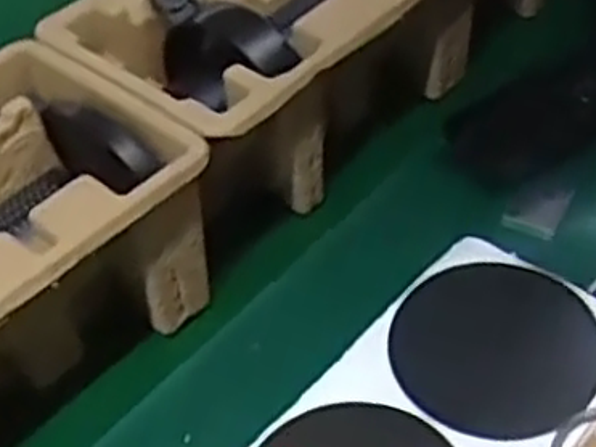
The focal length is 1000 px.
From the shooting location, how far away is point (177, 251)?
0.484m

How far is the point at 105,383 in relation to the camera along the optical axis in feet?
1.638

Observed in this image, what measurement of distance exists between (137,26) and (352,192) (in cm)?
14.8

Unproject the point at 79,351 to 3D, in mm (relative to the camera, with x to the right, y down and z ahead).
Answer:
(-108, 63, 503)

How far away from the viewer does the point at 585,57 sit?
0.623 meters

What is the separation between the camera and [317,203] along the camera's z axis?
1.820 feet

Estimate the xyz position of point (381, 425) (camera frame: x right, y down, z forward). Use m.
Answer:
(0.036, 0.085, 0.425)

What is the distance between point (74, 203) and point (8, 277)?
44mm

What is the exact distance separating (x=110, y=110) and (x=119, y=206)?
7.0 centimetres

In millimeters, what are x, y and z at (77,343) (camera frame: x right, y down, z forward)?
(-108, 59, 502)

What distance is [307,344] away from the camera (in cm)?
49.5

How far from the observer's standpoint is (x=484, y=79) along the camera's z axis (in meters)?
0.617

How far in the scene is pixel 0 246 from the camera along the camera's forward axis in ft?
1.373

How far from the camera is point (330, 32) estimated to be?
1.636 feet

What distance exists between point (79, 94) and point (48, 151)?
3.4cm

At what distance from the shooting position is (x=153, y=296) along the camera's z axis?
494 mm

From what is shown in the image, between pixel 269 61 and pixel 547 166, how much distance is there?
0.172 meters

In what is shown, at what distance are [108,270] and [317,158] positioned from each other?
124 millimetres
